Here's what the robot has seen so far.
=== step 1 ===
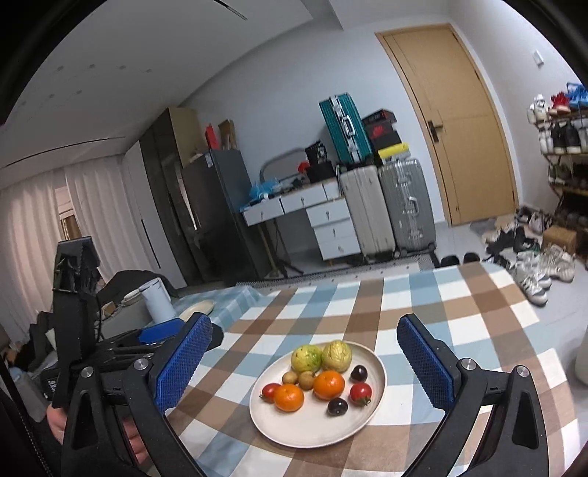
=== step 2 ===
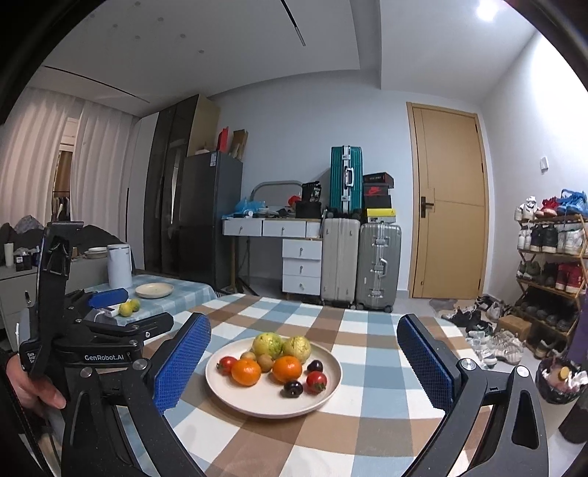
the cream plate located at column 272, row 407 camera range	0.8 feet
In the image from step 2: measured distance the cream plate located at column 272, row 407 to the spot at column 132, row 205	11.4 feet
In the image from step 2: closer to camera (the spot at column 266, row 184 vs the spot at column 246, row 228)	the spot at column 246, row 228
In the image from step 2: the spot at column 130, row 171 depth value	8.1 feet
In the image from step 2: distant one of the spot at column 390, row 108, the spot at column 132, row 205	the spot at column 132, row 205
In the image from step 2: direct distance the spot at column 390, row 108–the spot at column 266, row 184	5.6 feet
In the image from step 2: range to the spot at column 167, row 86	6.3 feet
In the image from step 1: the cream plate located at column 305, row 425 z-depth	0.8 feet
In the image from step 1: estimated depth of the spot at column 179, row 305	3.9 feet
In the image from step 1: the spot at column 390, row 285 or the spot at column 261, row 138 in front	the spot at column 390, row 285
